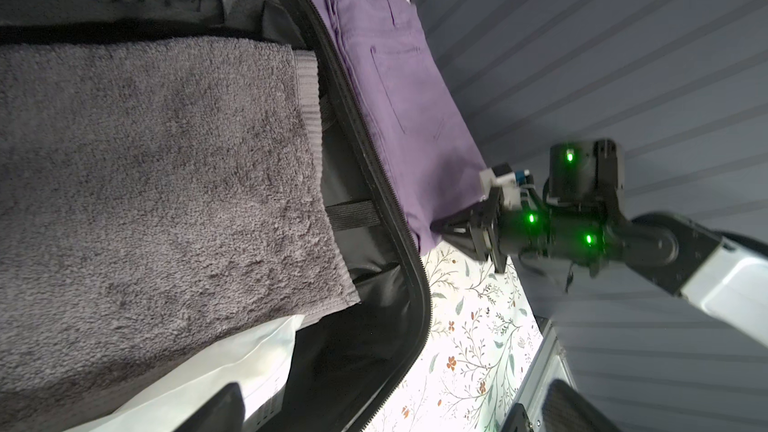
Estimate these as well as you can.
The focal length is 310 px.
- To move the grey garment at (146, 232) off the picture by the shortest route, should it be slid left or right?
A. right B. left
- B
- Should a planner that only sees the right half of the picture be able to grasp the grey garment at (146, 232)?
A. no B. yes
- A
